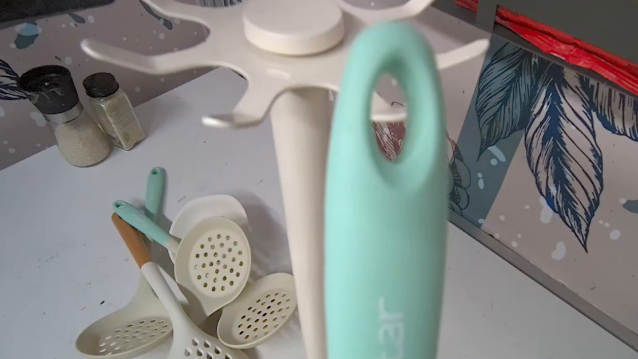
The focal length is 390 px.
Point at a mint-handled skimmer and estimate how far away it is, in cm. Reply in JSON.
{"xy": [384, 199], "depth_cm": 6.0}
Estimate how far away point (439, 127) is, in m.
0.061
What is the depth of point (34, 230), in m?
0.529
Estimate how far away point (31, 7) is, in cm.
13.4
